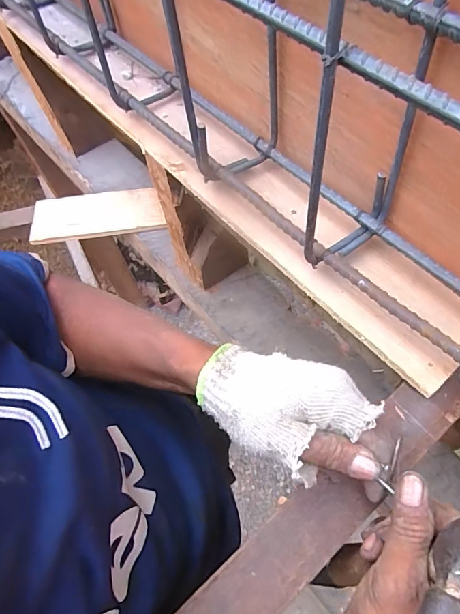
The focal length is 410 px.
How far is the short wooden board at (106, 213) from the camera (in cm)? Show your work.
Edge pixels: (30, 226), (162, 209)
Real size ≈ 24.4 cm
Size in the image = √((162 − 30)² + (226 − 209)²) = 133 px
Depth = focal length × real size ÷ size in the image = 410 × 24.4 ÷ 133 = 75.2 cm
